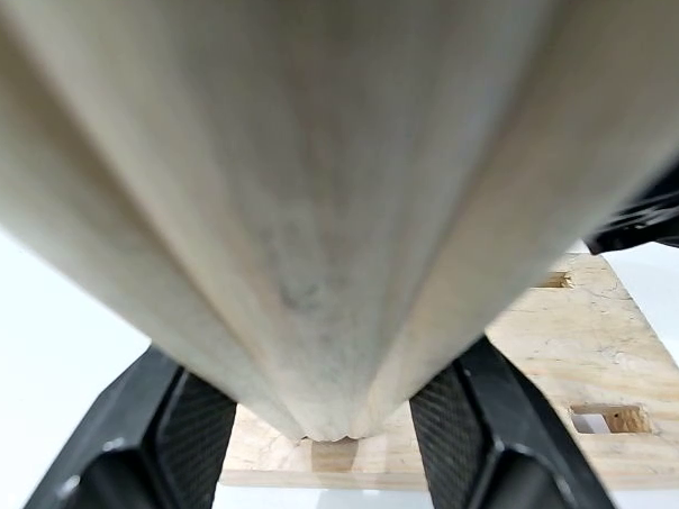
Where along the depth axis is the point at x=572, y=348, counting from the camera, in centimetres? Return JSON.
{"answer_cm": 15.6}
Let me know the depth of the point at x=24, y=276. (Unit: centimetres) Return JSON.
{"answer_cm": 21.9}
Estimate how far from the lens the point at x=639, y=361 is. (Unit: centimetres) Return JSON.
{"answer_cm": 15.2}
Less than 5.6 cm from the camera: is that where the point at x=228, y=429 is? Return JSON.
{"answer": false}
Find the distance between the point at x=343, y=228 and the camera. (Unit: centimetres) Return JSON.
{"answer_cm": 3.9}
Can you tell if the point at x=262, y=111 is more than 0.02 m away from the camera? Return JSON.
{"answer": true}
